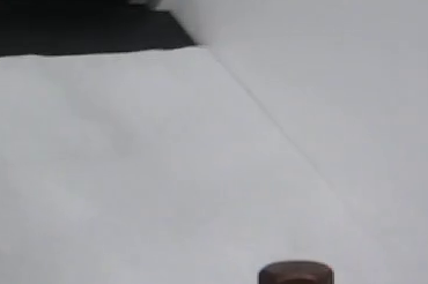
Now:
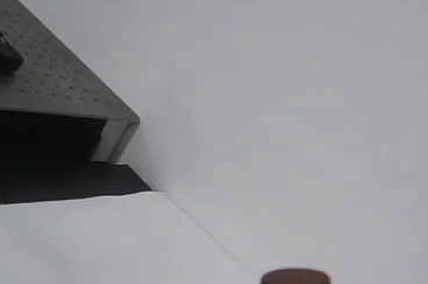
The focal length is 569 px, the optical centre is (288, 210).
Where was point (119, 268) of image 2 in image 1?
[175, 138]
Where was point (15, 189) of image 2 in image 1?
[60, 38]
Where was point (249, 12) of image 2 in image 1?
out of view
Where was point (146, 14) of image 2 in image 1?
out of view
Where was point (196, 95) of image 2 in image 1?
out of view
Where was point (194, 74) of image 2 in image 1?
out of view
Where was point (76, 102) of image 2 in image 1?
out of view
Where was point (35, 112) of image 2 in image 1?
out of view
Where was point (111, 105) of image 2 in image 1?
out of view
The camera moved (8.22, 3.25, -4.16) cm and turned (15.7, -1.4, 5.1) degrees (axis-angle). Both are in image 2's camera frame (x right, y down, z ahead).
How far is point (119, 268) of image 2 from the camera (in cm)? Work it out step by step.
In image 1: (175, 138)
Lens distortion: small
Without the rotation = (175, 138) rotated by (-15.7, 1.4, -5.1) degrees = (190, 304)
Parallax in x = 190 − 119 = 71 px
Pixels from centre = 190 − 288 = -98 px
Depth = (focal length × move right − pixels from centre × move ahead) / parallax = (569 × 8.22 − (-98) × (-4.16)) / 71 = (4677.18 − 407.68) / 71 = 4269.5 / 71 = 60.1 cm
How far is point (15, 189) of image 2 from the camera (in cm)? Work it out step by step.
In image 1: (60, 38)
Lens distortion: small
Without the rotation = (60, 38) rotated by (-15.7, 1.4, -5.1) degrees = (77, 219)
Parallax in x = 77 − 15 = 62 px
Pixels from centre = 77 − 288 = -211 px
Depth = (focal length × move right − pixels from centre × move ahead) / parallax = (569 × 8.22 − (-211) × (-4.16)) / 62 = (4677.18 − 877.76) / 62 = 3799.42 / 62 = 61.3 cm
